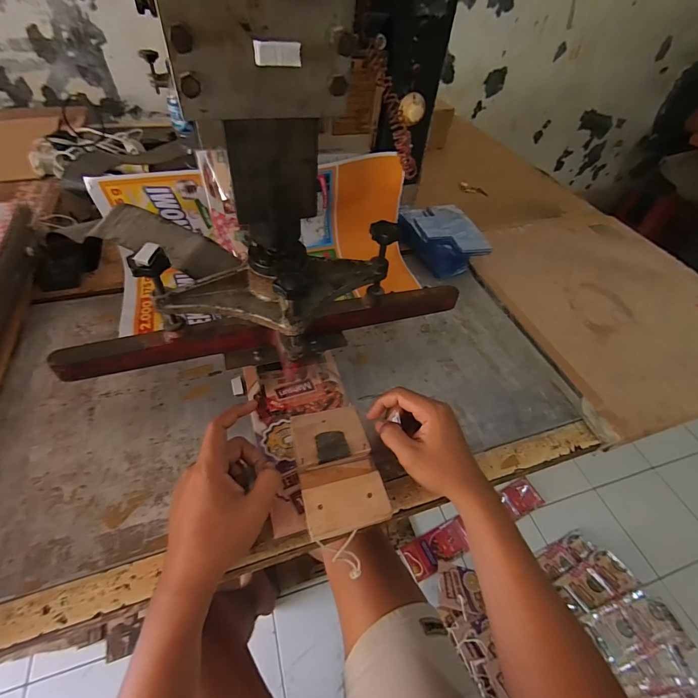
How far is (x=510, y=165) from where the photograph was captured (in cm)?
102.9

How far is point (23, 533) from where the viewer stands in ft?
1.130

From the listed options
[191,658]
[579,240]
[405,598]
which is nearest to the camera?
[191,658]

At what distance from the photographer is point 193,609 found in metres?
0.290

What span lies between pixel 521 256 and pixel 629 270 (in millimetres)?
219

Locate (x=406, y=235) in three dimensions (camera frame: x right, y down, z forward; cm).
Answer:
(11.1, -21.8, 69.7)

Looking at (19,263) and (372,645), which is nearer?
(372,645)

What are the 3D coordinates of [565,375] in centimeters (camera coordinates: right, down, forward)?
(31.5, 3.9, 53.0)

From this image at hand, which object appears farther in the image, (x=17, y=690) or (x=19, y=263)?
(x=17, y=690)

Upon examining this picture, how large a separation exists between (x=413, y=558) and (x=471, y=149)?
1.265 m

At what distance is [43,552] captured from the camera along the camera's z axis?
1.094 feet

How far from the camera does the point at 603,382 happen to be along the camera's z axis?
0.523 meters

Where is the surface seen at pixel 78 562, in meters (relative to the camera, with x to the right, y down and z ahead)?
(-0.247, 0.195, 0.332)

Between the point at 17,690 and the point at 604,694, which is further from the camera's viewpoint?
the point at 17,690

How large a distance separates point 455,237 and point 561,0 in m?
1.710

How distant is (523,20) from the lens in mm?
1566

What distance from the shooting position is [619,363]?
0.550 meters

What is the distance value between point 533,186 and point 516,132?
1.235m

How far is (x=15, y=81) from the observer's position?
1241mm

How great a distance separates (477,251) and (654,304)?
0.329 metres

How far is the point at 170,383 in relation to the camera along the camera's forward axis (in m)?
0.469

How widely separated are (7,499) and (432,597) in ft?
3.547

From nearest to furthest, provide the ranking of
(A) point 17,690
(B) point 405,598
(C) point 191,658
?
(C) point 191,658
(B) point 405,598
(A) point 17,690
